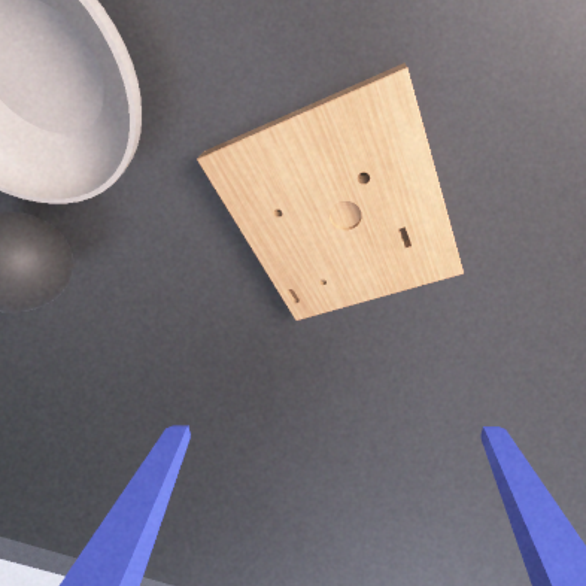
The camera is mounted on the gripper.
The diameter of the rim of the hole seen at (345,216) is 0.7 in.
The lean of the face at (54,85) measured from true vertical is 90 degrees.
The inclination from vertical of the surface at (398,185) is 90 degrees.
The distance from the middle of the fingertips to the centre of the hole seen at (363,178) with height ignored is 0.8 in.
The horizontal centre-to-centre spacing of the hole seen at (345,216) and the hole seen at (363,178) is 0.9 in.
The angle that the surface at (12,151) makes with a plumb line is 53 degrees.
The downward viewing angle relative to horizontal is 51 degrees.
